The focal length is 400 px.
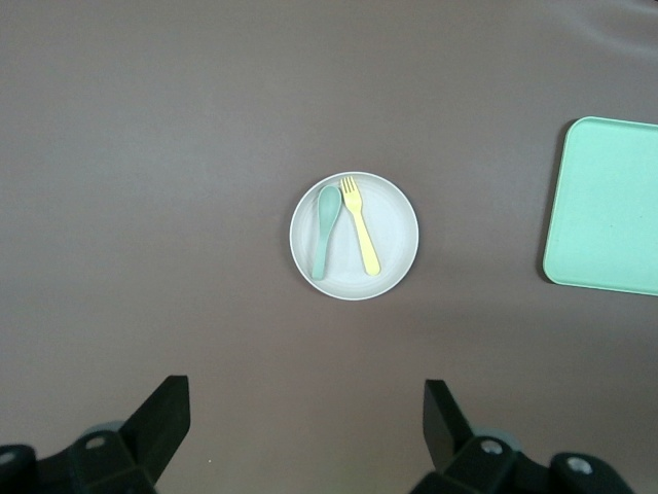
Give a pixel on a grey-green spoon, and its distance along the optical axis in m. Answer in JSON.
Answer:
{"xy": [323, 231], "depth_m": 0.625}

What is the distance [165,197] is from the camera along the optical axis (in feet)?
2.05

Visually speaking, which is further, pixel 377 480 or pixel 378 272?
pixel 377 480

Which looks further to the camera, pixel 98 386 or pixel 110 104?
pixel 98 386

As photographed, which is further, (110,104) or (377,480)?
(377,480)

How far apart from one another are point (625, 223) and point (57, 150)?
2.984ft

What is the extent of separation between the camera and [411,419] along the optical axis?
67.2 centimetres

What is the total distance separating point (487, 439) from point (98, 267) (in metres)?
0.67

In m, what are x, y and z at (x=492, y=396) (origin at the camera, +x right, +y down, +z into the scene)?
(0.272, 0.246, 0.670)

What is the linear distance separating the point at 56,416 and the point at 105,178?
1.333 feet

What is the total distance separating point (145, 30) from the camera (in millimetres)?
598

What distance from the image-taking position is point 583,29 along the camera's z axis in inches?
23.98

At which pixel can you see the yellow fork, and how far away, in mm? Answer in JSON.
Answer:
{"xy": [369, 256], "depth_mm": 632}

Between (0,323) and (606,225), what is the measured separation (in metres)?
0.99

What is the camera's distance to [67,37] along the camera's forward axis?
1.960 feet

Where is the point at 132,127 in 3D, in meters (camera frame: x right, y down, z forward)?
(-0.310, -0.193, 0.613)

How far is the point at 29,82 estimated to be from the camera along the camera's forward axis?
603 mm

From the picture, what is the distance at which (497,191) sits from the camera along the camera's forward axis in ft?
2.08

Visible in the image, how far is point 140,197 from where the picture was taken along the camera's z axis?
0.62 m
